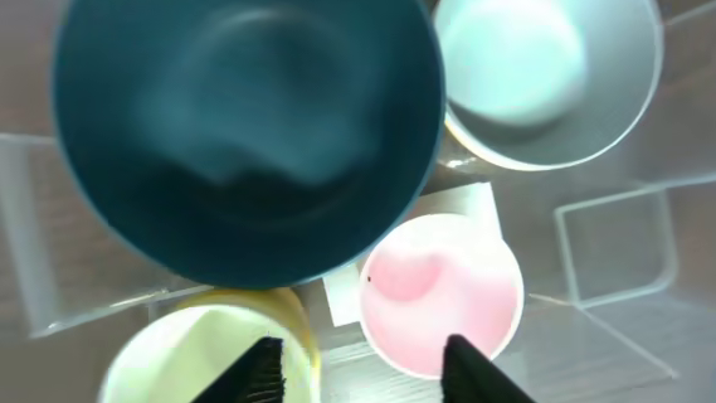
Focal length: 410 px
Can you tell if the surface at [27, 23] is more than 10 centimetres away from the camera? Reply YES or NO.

YES

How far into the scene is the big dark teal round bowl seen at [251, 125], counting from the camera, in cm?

~23.5 centimetres

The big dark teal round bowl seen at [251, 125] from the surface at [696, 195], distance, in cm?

~30.4 centimetres

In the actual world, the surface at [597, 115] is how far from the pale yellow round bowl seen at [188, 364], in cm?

~25.7 centimetres

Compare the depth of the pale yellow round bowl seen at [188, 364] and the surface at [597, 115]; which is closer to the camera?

the pale yellow round bowl seen at [188, 364]

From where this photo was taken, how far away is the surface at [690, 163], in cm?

~28.5 centimetres

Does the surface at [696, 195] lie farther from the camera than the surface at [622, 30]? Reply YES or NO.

YES

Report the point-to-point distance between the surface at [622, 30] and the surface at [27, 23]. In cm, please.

~36.2 centimetres

